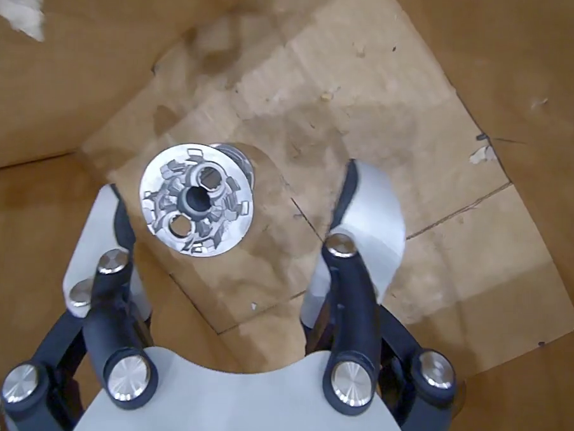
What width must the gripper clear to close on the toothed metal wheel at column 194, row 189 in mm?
57 mm
